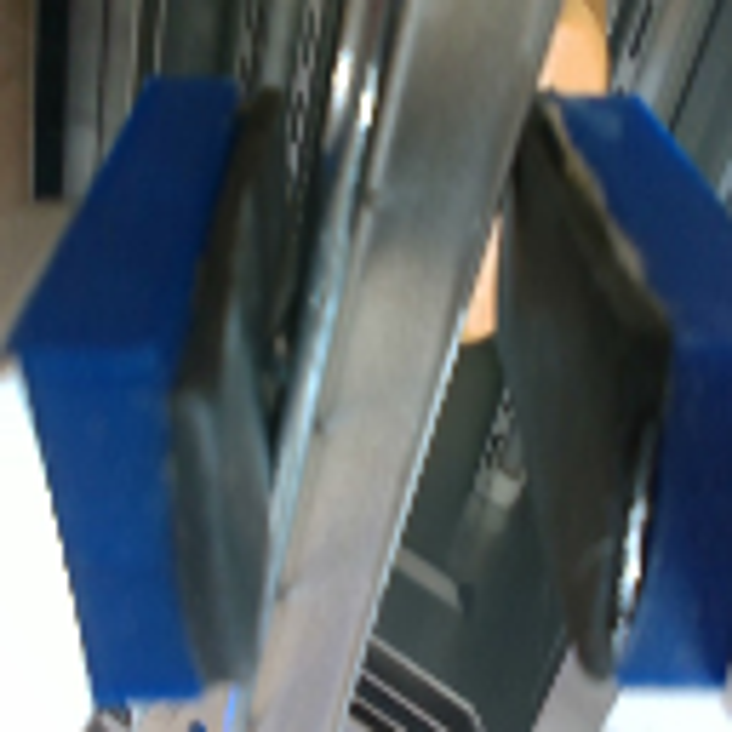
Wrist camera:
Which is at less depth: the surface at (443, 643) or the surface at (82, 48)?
The surface at (82, 48) is the nearer one.
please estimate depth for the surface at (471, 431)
It's 12.9 inches away.
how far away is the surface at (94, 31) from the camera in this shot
Close to 8.3 inches.
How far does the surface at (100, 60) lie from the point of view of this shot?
The depth is 8.4 inches.
